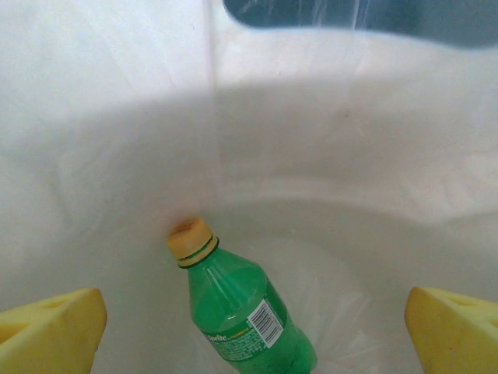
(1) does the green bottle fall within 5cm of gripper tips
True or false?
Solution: false
